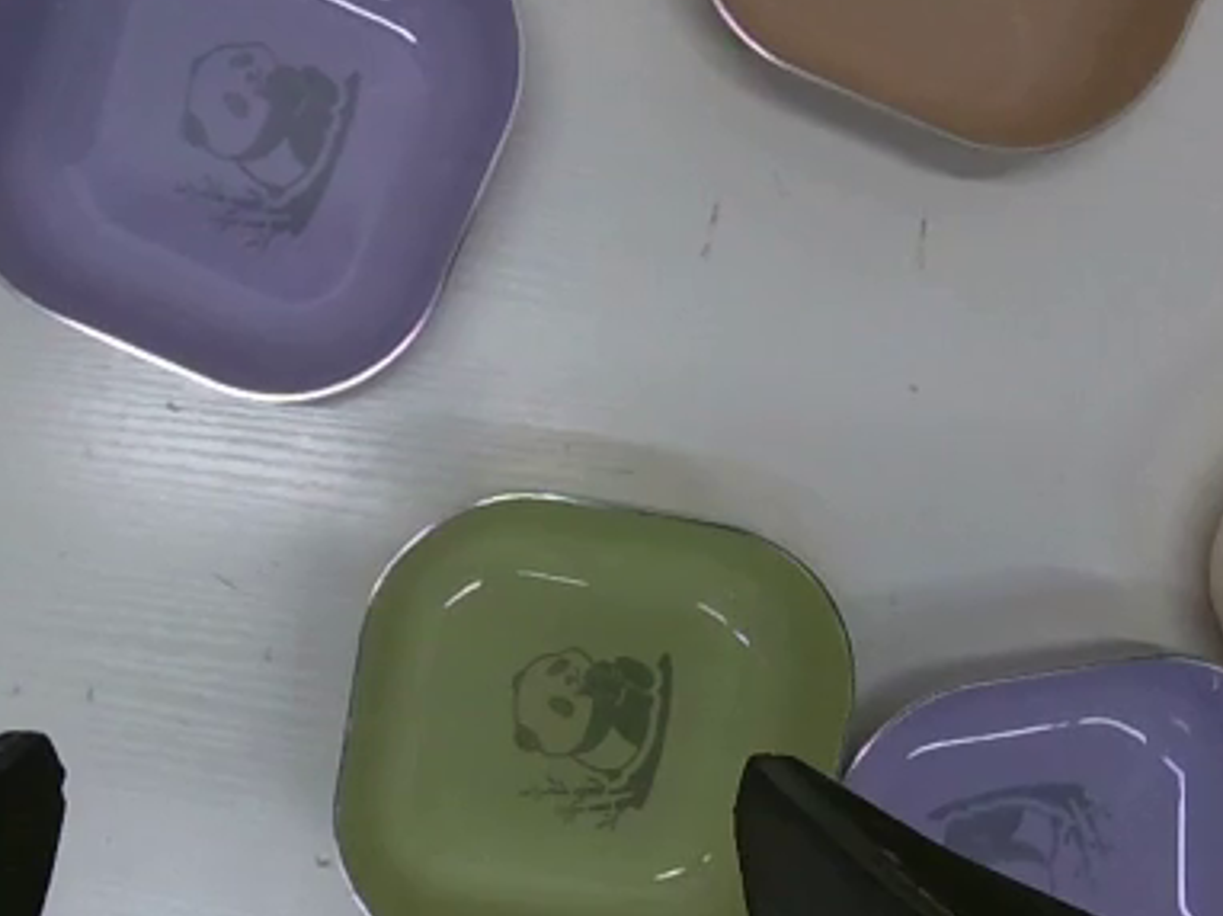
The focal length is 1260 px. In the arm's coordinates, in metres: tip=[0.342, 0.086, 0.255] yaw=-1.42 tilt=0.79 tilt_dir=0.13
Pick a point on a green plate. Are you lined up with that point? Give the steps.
Green plate: at (574, 664)
Going straight down, the gripper lands at: (411, 613)
Gap right in the image ≈ 0.051 m
Gap up in the image ≈ -0.016 m
Image right, in the arm's axes = (cos(yaw), sin(yaw)) = (cos(-1.42), sin(-1.42)) = (0.150, -0.989)
Image up, in the arm's axes = (-sin(yaw), cos(yaw)) = (0.989, 0.150)
Move = gap right × image right + gap up × image up = 0.051 × (0.150, -0.989) + (-0.016) × (0.989, 0.150) = (-0.008, -0.053) m
Goal = tip + move = (0.342, 0.086) + (-0.008, -0.053) = (0.334, 0.033) m
Length of the move = √((-0.008)² + (-0.053)²) = 0.054 m
Lined up (within 0.02 m)? 0.054 ≥ 0.02, so no
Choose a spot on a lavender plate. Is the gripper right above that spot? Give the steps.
Lavender plate: at (1134, 789)
Going straight down, the gripper lands at: (411, 613)
Gap right in the image ≈ 0.231 m
Gap up in the image ≈ -0.055 m
Image right, in the arm's axes = (cos(yaw), sin(yaw)) = (cos(-1.42), sin(-1.42)) = (0.150, -0.989)
Image up, in the arm's axes = (-sin(yaw), cos(yaw)) = (0.989, 0.150)
Move = gap right × image right + gap up × image up = 0.231 × (0.150, -0.989) + (-0.055) × (0.989, 0.150) = (-0.020, -0.237) m
Goal = tip + move = (0.342, 0.086) + (-0.020, -0.237) = (0.322, -0.151) m
Length of the move = √((-0.020)² + (-0.237)²) = 0.238 m
Lined up (within 0.02 m)? 0.238 ≥ 0.02, so no
